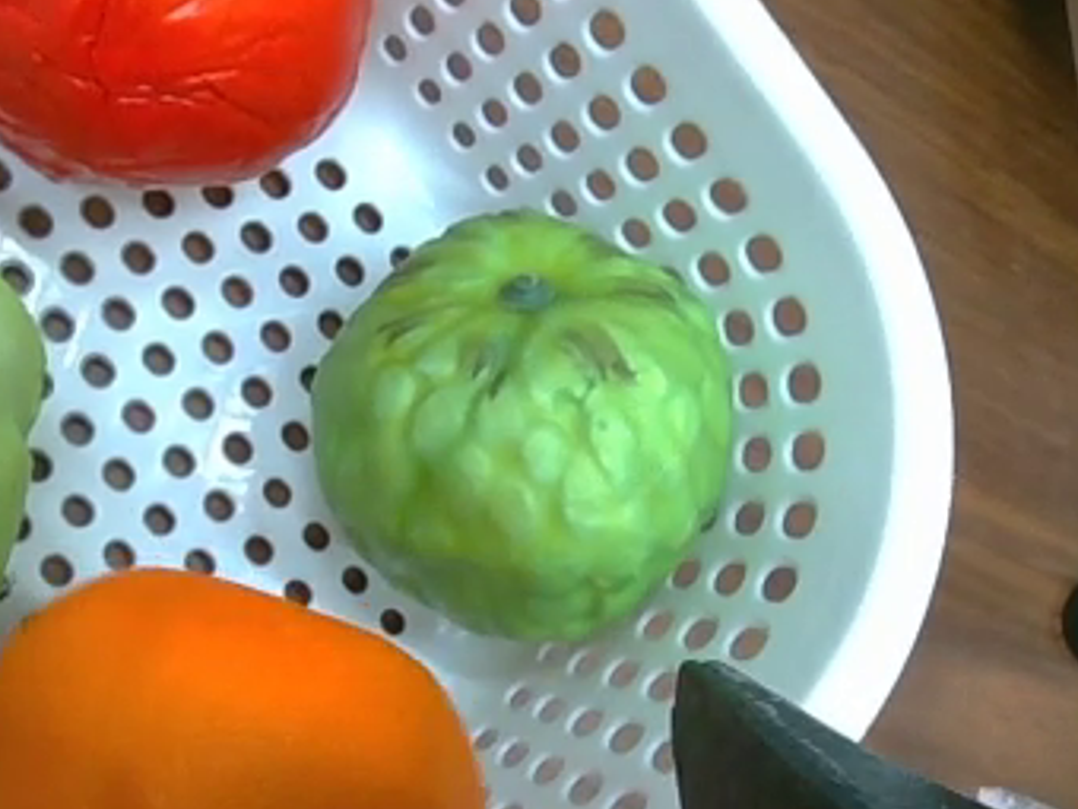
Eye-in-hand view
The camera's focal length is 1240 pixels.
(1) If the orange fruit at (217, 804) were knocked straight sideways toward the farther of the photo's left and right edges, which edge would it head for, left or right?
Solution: right
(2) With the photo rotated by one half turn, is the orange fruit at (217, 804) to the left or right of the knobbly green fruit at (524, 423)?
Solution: right
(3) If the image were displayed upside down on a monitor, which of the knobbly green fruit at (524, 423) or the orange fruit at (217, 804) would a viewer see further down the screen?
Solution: the knobbly green fruit
